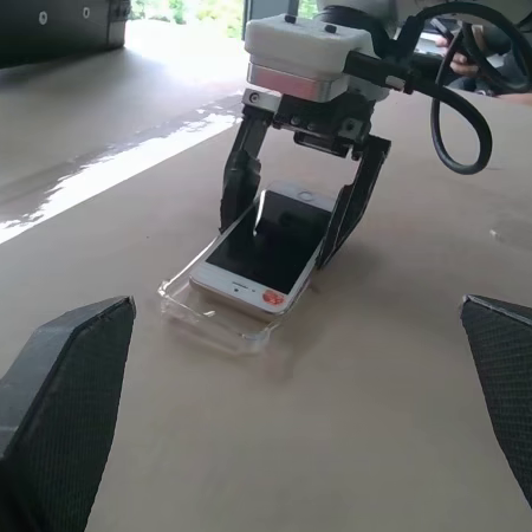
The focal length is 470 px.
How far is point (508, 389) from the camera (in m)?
0.083
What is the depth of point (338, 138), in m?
0.254
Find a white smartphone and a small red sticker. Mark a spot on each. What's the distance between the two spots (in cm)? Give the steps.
White smartphone: at (259, 266), depth ≈ 25.6 cm
Small red sticker: at (274, 298), depth ≈ 23.9 cm
Gap in the image plane ≈ 1.9 cm
Depth gap = 25.6 - 23.9 = 1.7 cm
Total distance = √(gap in the image plane² + depth gap²) = √(1.9² + 1.7²) = 2.5 cm
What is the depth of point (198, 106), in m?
0.468
